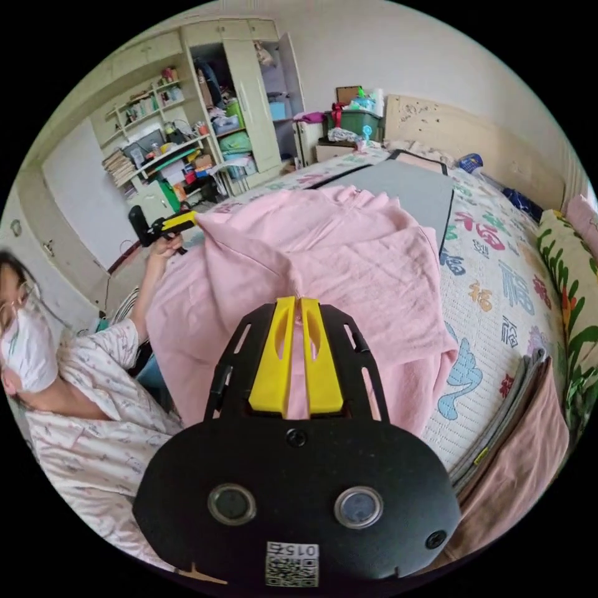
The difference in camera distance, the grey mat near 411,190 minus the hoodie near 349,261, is 25 centimetres.
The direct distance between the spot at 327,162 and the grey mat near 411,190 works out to 74 centimetres.
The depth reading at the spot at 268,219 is 49 centimetres.
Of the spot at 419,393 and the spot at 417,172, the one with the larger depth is the spot at 417,172.
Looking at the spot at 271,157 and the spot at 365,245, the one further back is the spot at 271,157.
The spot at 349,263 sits 35 centimetres from the camera.
